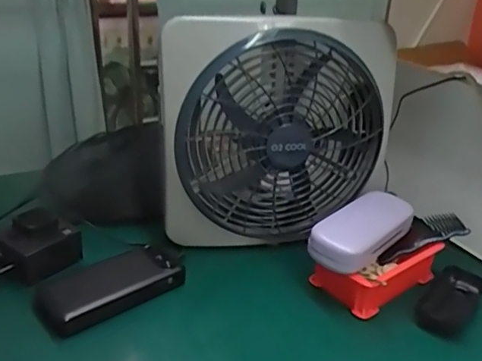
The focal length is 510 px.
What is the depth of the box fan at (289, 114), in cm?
65.1
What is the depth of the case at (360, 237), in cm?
60.3
